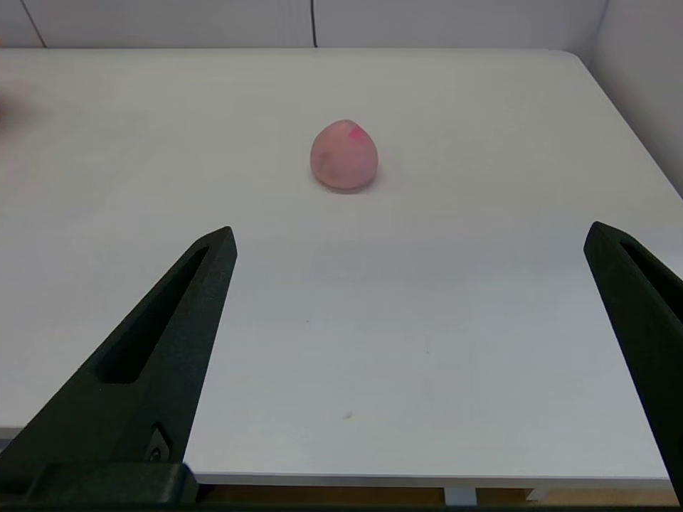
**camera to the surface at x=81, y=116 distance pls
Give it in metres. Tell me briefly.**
The surface at x=81, y=116 has a depth from the camera of 0.529 m.

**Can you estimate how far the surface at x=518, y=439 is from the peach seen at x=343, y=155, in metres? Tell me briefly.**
The Euclidean distance from the peach seen at x=343, y=155 to the surface at x=518, y=439 measures 0.257 m.

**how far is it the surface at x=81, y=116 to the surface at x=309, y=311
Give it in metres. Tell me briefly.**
The distance from the surface at x=81, y=116 to the surface at x=309, y=311 is 0.395 m.

